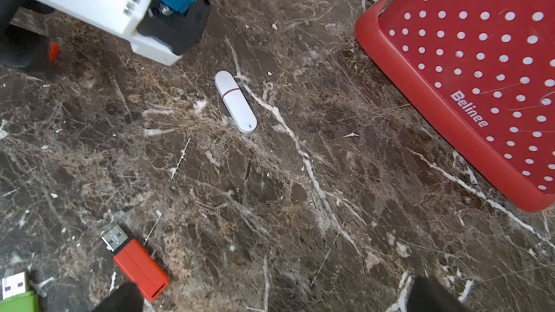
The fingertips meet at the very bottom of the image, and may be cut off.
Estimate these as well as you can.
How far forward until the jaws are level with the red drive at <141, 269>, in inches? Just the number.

3

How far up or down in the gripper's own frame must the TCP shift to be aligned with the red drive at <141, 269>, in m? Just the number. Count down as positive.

0.08

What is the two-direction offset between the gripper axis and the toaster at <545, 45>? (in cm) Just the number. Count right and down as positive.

(20, -4)

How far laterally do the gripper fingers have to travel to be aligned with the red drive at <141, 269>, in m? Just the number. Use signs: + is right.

-0.09

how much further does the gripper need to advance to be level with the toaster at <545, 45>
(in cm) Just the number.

17

